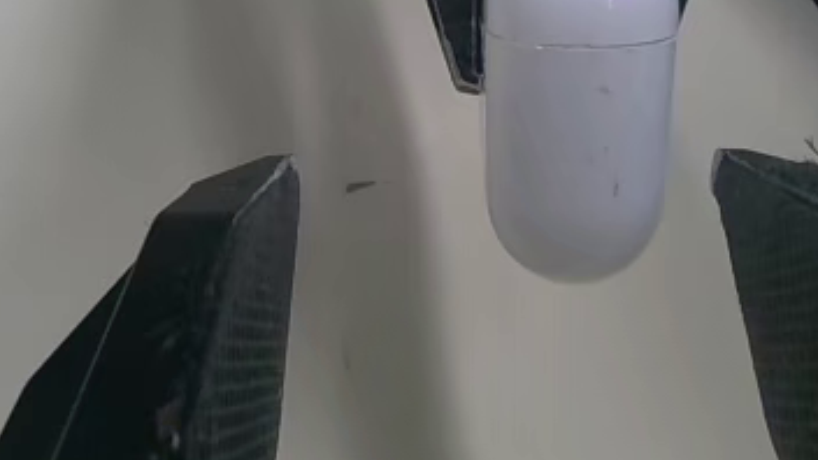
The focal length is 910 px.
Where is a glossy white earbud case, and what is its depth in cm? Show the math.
Pixel: (579, 96)
Opposite edges: (484, 87), (672, 87)
Size in the image = 672 - 484 = 188 px
Actual size ≈ 2.0 cm
Distance from the camera = focal length · actual size / size in the image = 910 · 2.0 / 188 = 9.7 cm
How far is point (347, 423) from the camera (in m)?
0.160
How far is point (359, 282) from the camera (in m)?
0.186
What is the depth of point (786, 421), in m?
0.083
